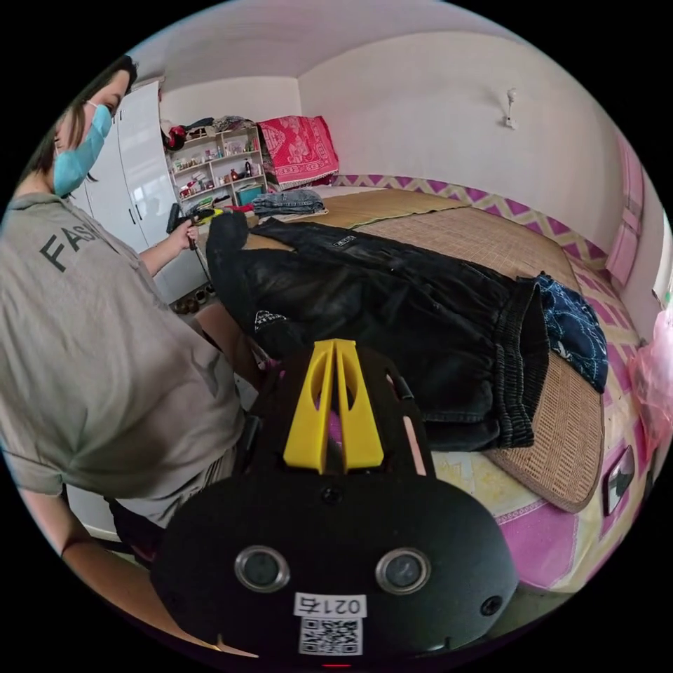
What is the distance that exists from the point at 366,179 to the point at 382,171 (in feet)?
1.090

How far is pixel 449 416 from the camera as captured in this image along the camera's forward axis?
26.8 centimetres

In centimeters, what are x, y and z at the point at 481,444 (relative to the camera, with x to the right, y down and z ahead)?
(22.7, 16.1, 24.4)

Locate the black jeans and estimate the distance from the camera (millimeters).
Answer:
(392, 301), 453 millimeters

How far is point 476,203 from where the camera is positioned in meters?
1.551

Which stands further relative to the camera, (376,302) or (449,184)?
(449,184)

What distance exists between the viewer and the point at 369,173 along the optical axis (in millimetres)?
2298

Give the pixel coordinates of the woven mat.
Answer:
(462, 238)

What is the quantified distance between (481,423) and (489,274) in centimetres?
55.6

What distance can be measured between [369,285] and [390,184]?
2.752m

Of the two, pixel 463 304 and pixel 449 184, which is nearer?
pixel 463 304

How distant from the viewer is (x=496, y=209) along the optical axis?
1418 mm

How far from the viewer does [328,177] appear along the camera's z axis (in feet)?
9.077

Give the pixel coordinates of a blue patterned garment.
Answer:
(571, 329)

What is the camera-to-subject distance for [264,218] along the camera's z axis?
3.752 feet

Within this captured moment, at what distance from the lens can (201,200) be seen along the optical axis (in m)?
2.355

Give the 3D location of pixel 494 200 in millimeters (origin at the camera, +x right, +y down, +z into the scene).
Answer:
(1634, -1502, 1375)

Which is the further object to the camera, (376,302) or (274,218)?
(274,218)

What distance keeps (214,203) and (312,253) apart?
3.412 meters

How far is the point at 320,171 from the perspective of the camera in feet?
8.430
